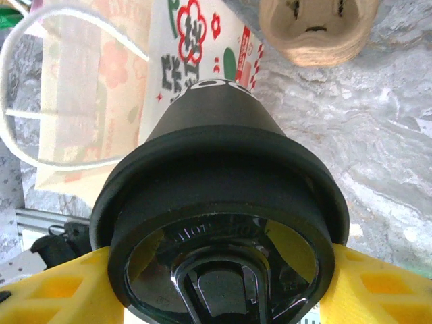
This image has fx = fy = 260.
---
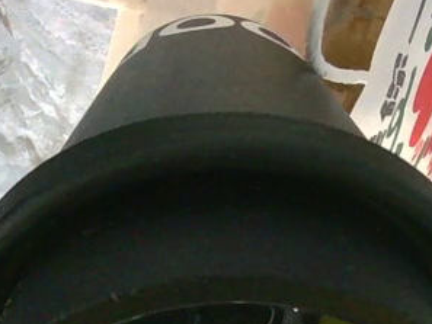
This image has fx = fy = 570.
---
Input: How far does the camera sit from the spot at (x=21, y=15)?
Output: Somewhere near 26.0 inches.
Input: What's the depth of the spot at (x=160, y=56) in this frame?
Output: It's about 4.8 inches away.
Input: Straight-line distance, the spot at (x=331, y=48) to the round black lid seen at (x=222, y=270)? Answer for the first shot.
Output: They're about 9.7 inches apart.
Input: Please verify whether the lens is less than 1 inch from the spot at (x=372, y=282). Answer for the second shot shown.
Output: no
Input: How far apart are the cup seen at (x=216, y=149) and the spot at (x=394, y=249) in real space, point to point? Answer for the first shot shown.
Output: I'd say 15.9 inches.
